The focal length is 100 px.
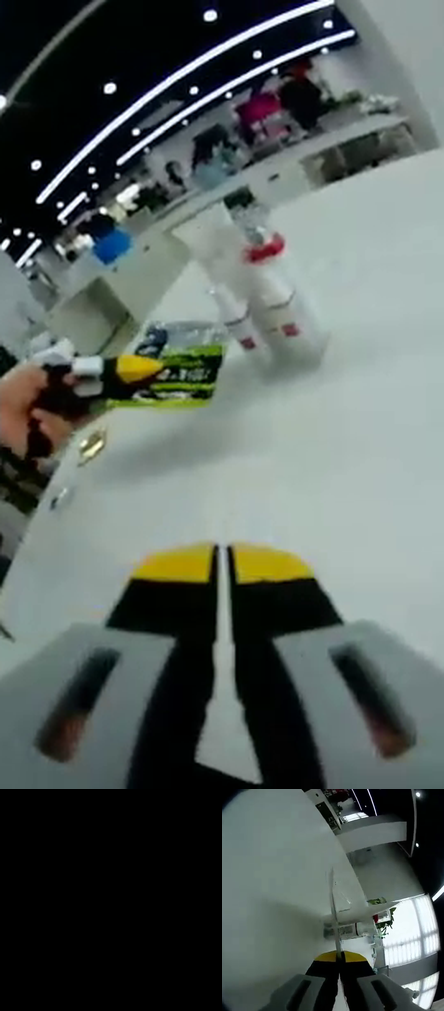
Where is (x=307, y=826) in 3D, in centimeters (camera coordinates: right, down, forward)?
(-10.2, -27.8, 28.4)

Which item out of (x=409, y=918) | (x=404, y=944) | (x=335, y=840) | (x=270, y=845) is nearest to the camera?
(x=270, y=845)

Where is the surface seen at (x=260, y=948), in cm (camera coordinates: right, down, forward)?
(-9.3, 5.9, 8.6)

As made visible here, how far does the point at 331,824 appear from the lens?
238.5cm

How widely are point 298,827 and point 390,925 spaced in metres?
1.18

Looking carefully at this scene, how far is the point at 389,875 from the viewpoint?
2467 mm

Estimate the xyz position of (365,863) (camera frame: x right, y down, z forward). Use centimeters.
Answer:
(102.3, -119.5, 290.5)

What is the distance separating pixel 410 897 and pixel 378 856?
168.1 centimetres

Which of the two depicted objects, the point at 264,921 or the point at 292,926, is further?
the point at 292,926

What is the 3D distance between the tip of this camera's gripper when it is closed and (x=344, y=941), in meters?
0.24

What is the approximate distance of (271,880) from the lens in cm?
13.2

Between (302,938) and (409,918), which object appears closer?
(302,938)

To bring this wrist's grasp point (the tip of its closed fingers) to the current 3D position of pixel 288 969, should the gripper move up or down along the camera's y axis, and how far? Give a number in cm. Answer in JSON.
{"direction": "down", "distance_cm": 4.6}

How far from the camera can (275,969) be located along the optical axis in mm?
90

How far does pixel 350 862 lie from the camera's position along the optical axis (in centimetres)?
313.8

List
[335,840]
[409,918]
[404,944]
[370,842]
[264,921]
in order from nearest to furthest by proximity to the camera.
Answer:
[264,921] < [335,840] < [404,944] < [409,918] < [370,842]

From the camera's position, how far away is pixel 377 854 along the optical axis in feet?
9.28

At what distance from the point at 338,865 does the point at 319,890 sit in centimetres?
31.3

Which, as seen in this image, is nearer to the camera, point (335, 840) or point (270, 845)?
point (270, 845)

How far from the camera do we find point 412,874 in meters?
2.15

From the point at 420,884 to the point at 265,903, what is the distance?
3.25 metres

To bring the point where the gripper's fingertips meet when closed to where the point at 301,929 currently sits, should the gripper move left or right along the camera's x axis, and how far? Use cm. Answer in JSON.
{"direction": "left", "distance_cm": 6.4}

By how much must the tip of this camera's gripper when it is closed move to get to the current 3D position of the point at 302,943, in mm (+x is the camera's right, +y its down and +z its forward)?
(-62, 19, 37)

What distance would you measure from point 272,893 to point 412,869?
340.2 cm

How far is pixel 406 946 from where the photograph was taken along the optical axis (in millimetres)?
1731

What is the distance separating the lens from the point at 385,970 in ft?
4.49

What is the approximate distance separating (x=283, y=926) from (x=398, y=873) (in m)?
3.11
